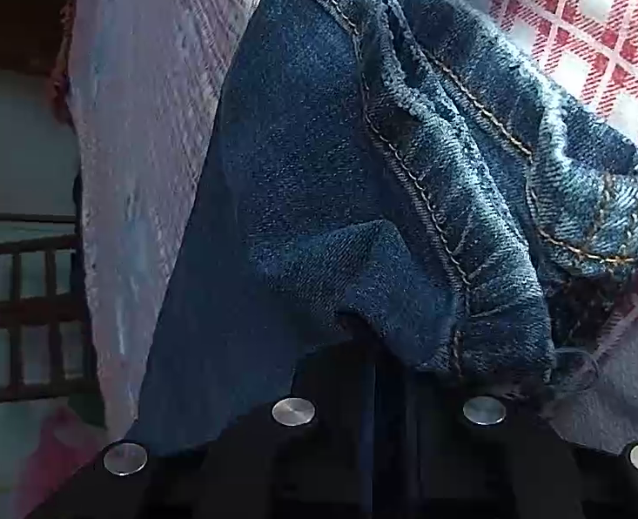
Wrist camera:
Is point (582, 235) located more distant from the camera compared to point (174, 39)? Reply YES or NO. NO
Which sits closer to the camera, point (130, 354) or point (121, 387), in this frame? point (130, 354)
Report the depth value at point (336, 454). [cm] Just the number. 7.5
